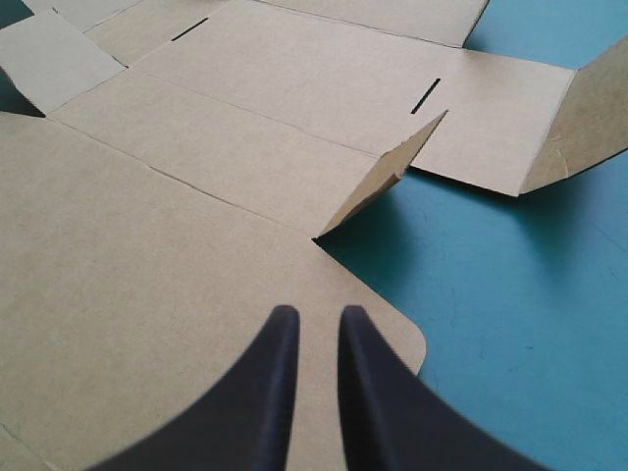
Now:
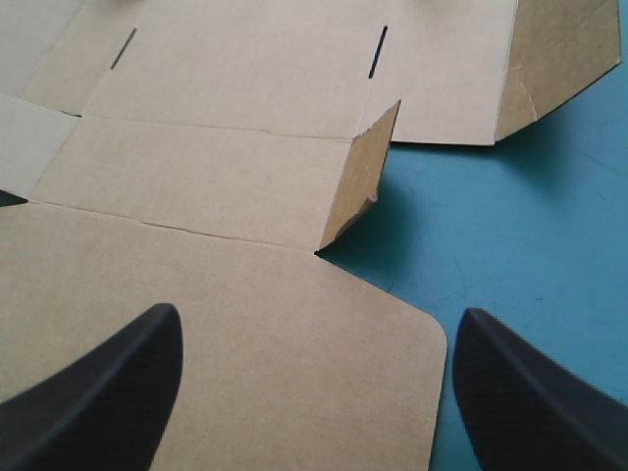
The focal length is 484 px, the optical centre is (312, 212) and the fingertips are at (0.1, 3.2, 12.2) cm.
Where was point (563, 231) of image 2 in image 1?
[566, 292]
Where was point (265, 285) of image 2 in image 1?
[252, 253]
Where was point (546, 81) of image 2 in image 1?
[584, 146]
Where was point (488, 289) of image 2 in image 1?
[479, 324]
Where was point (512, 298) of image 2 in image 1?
[502, 339]
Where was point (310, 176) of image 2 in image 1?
[329, 175]
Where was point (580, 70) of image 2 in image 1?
[623, 136]
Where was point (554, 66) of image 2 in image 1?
[596, 134]
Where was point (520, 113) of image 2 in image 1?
[551, 172]
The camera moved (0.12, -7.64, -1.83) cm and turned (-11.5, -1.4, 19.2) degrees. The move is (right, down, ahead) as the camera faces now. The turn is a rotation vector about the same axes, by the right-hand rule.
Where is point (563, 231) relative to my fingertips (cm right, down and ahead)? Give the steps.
Match in image 1: (566, 292)
Lens distortion: small
With the camera's turn undone = (566, 292) rotated by (11.5, 1.4, -19.2) degrees = (579, 105)
Shift in y = 105 - 231 = -126 px
Pixels from centre = 105 - 212 = -107 px
Depth = (focal length * move down - pixels from centre * move ahead) / shift = (484 * (-7.64) - (-107) * (-1.83)) / (-126) = (-3697.76 - 195.81) / (-126) = -3893.57 / (-126) = 30.9 cm
Right of the camera ≈ 15.8 cm
Down from the camera ≈ 1.2 cm
From the fingertips = (right, down, depth) - fingertips = (15.8, 1.2, 30.9) - (0.1, 3.2, 12.2) = (15.7, -2.0, 18.7) cm
Between the fingers? no
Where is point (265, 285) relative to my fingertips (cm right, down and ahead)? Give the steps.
Match in image 1: (252, 253)
Lens distortion: small
With the camera's turn undone = (252, 253) rotated by (11.5, 1.4, -19.2) degrees = (264, 173)
Shift in y = 173 - 285 = -112 px
Pixels from centre = 173 - 212 = -39 px
Depth = (focal length * move down - pixels from centre * move ahead) / shift = (484 * (-7.64) - (-39) * (-1.83)) / (-112) = (-3697.76 - 71.37) / (-112) = -3769.13 / (-112) = 33.7 cm
Right of the camera = (x - centre x) * depth / focal length = (265 - 312) * 33.7 / 484 = -3.3 cm
Down from the camera = (y - centre y) * depth / focal length = (285 - 212) * 33.7 / 484 = 5.1 cm
From the fingertips = (right, down, depth) - fingertips = (-3.3, 5.1, 33.7) - (0.1, 3.2, 12.2) = (-3.4, 1.9, 21.5) cm
Between the fingers? no
